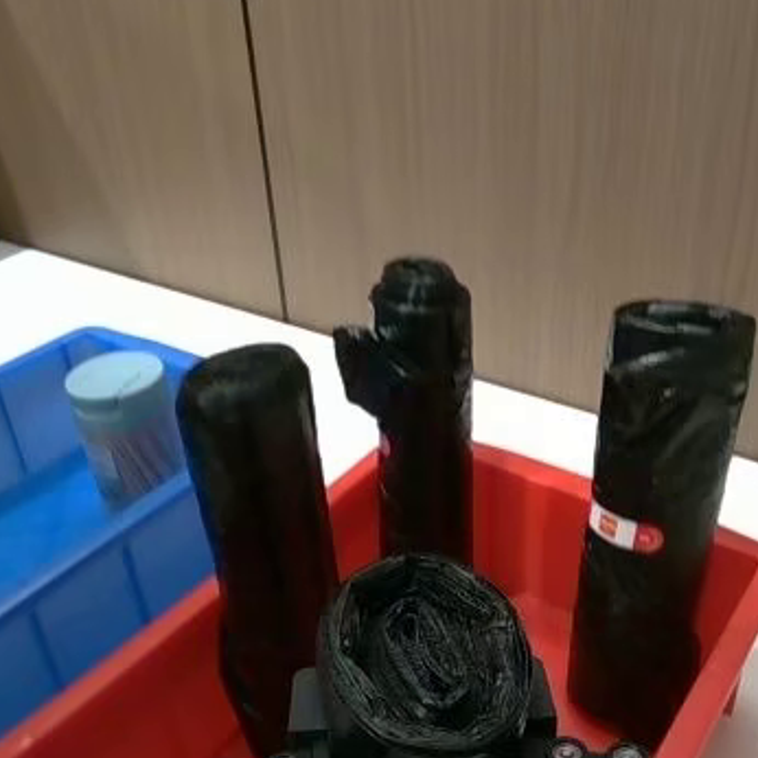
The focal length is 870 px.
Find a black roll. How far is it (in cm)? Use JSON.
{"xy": [244, 406], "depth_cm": 25.1}
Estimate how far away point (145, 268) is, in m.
0.735
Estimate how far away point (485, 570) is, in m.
0.408
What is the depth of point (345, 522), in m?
0.371
